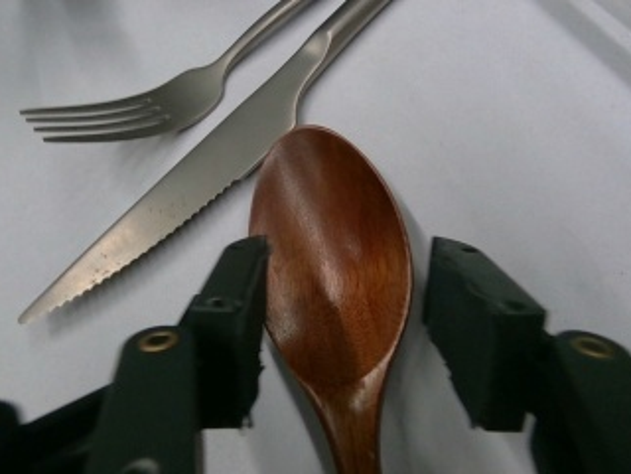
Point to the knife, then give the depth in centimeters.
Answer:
(186, 198), 12.7 centimeters

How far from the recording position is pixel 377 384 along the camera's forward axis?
0.315 ft

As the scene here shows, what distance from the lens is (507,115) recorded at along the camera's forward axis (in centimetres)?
13.1

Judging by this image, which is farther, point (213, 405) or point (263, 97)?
point (263, 97)

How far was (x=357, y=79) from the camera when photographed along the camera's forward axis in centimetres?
14.5

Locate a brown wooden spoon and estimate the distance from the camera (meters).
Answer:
(332, 226), 0.095 meters

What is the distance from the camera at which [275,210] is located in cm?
10.0

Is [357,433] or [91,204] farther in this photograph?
[91,204]

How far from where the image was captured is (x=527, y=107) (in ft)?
0.431

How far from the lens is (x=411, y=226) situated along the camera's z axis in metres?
0.120

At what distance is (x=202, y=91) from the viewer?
15.0 cm

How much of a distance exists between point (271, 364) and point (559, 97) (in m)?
0.115

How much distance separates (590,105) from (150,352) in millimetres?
137

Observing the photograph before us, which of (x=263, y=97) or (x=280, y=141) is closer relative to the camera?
(x=280, y=141)

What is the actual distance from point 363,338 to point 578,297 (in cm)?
5.4

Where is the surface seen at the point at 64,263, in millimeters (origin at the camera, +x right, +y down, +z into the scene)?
(-78, 8, 130)

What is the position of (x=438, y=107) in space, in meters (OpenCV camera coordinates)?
(0.039, -0.041, 0.136)

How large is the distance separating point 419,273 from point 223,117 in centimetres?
8.8

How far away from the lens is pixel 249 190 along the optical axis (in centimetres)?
13.2
